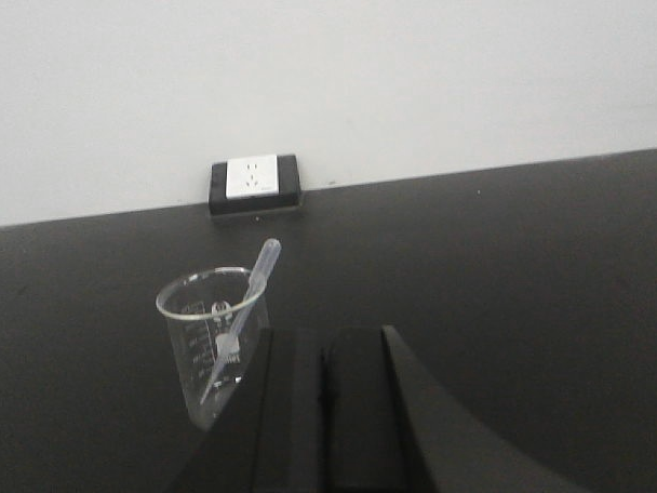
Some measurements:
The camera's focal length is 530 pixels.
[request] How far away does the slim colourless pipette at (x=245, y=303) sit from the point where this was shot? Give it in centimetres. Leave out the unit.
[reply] 35.0
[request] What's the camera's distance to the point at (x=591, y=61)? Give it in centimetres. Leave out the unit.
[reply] 85.2
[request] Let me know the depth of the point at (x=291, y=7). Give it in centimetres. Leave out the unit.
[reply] 81.6
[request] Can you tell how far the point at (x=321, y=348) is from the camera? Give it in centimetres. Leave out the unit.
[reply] 10.8
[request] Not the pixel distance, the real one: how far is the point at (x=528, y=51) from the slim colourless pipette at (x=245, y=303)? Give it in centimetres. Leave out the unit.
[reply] 71.2
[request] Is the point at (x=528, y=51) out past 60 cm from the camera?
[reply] yes
